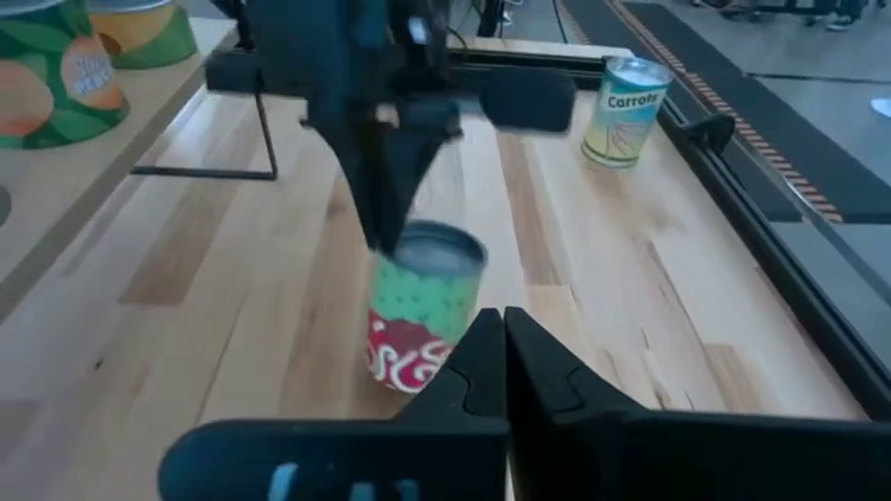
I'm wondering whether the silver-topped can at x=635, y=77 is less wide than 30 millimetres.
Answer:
no
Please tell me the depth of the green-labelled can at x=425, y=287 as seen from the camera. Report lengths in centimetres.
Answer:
24.1 centimetres
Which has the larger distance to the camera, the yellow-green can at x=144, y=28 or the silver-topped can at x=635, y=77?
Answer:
the silver-topped can
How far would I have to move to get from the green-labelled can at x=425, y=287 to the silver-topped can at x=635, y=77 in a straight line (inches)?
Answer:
14.1 inches
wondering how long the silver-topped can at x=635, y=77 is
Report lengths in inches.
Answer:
4.5 inches
